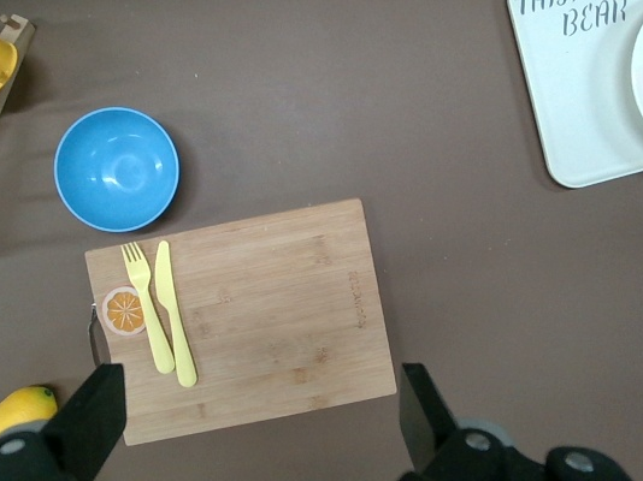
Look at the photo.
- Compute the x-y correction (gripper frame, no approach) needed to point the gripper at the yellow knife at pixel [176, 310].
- left 126 millimeters, then down 103 millimeters
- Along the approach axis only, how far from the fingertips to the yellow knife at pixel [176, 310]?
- 371 millimeters
